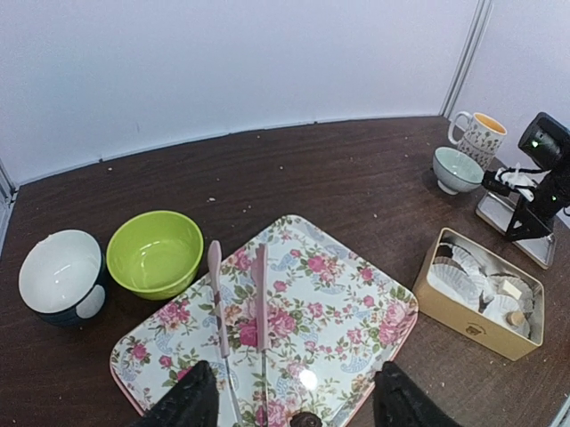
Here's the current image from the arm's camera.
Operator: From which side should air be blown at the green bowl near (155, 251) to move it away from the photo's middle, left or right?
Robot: Right
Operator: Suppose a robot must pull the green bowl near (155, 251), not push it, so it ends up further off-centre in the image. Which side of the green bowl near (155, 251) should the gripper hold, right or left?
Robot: Left
